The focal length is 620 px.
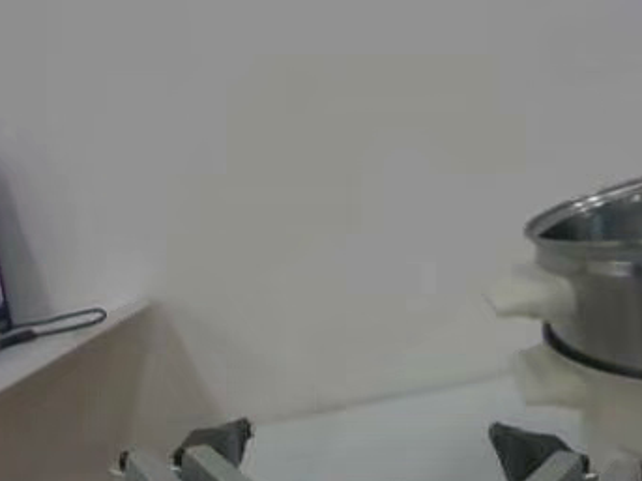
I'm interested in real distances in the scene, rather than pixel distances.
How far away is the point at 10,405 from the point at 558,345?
80.4 cm

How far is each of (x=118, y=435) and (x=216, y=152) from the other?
1.385 feet

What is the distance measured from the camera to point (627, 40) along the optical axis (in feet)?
2.162

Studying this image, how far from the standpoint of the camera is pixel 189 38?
2.540 feet

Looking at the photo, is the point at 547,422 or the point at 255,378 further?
the point at 255,378

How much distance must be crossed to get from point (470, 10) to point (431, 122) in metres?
0.128

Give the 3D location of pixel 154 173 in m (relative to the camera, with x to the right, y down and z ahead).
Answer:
(-0.212, -0.085, 0.806)

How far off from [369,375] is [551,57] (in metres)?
0.430

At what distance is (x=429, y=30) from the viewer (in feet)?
2.325

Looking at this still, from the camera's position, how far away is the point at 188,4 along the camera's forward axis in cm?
77.0

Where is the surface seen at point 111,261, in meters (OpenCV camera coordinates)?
(-0.279, 0.029, 0.836)

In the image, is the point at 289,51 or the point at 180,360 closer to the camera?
the point at 289,51

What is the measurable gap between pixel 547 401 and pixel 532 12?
0.474 metres

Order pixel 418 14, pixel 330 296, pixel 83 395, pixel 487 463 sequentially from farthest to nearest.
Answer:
pixel 83 395 → pixel 330 296 → pixel 418 14 → pixel 487 463

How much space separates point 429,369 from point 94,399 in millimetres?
472

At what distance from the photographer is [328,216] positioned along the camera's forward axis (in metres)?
0.761

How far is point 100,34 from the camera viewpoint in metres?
0.800

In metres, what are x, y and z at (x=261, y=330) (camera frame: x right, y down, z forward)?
(-0.077, 0.117, 0.800)

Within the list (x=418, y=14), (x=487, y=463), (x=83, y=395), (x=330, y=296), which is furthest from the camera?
(x=83, y=395)

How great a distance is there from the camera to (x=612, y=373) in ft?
1.092

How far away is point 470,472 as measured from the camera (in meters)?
0.543

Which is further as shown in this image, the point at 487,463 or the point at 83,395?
the point at 83,395

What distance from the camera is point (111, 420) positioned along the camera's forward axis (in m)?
0.866
